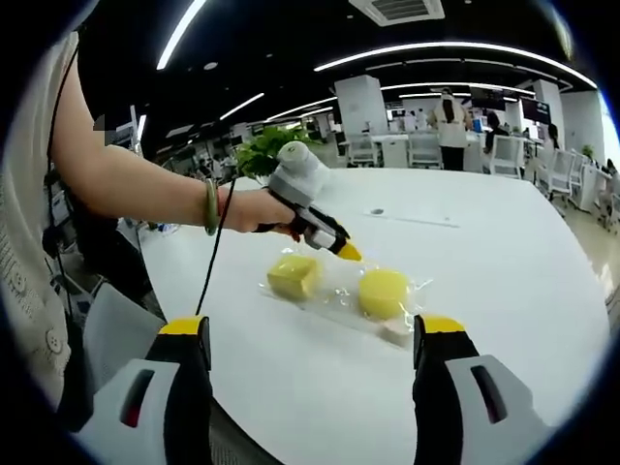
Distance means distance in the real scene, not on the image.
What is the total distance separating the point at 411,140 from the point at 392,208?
2.73 metres

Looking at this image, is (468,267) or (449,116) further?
(449,116)

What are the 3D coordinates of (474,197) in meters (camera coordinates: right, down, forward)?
(0.568, -0.112, 0.541)

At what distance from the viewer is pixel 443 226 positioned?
0.45 meters

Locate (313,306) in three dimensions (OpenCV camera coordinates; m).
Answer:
(0.003, 0.130, 0.327)

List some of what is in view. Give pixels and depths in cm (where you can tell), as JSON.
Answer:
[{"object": "smooth white table", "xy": [484, 291]}, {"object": "round bright-yellow silicone block", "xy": [385, 293], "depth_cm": 27.1}, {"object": "square pale-yellow silicone block", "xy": [293, 276], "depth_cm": 34.6}, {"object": "crinkled clear plastic sleeve", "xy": [334, 291]}]

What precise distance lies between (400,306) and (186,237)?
851 mm

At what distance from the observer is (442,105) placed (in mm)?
1869

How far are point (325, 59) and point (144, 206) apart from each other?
4808 mm

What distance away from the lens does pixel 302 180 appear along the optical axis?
0.26m

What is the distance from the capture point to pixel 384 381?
18.3 cm

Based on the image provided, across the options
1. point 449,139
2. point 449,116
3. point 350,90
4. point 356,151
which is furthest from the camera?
point 350,90

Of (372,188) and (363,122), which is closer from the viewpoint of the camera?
(372,188)

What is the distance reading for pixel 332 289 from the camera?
35.5 centimetres

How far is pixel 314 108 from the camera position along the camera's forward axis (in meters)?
4.94

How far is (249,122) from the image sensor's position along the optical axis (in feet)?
17.05

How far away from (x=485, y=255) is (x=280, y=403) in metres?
0.45

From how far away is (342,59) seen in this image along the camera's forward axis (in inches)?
121.88
